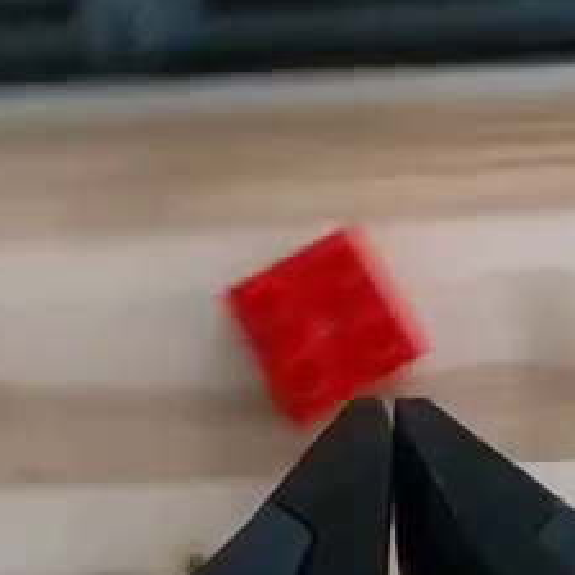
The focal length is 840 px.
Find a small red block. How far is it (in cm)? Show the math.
Location: (324, 324)
Edges: (255, 365), (389, 289)
Apparent size = sqrt((389 - 255)**2 + (365 - 289)**2) = 154 px
Physical size ~ 3.2 cm
Depth = focal length * physical size / apparent size = 840 * 3.2 / 154 = 17.5 cm
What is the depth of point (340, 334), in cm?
17.2
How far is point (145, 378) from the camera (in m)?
0.18
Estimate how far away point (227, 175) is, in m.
0.19
